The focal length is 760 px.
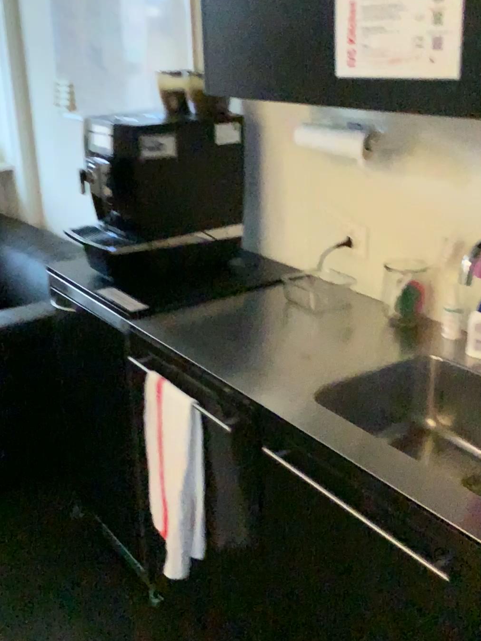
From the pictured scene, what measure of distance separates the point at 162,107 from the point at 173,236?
1.58 feet

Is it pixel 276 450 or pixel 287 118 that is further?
pixel 287 118

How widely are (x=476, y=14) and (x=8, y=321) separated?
194cm

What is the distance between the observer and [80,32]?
10.6 feet

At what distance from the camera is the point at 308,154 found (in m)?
2.13

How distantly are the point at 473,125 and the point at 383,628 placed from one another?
982 mm

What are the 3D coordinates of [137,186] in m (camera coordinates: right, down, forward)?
(-0.29, -0.38, 2.15)

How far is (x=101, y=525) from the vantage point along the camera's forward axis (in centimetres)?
258

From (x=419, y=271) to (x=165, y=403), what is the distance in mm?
708

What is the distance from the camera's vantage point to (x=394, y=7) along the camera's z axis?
1.31 m

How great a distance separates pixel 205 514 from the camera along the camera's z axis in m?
1.81

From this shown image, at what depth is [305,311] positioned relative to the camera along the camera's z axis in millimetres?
2016

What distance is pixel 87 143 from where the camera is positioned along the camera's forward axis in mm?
3332

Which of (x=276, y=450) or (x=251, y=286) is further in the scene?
(x=251, y=286)

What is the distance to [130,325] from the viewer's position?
1963 mm

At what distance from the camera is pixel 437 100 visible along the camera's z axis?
4.15 feet

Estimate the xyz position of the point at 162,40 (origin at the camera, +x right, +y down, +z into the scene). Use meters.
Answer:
(-0.28, -0.99, 2.64)

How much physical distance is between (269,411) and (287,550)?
0.29 metres

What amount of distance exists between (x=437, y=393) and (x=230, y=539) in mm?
580

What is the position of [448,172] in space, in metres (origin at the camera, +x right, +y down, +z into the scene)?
(0.48, -0.34, 1.74)
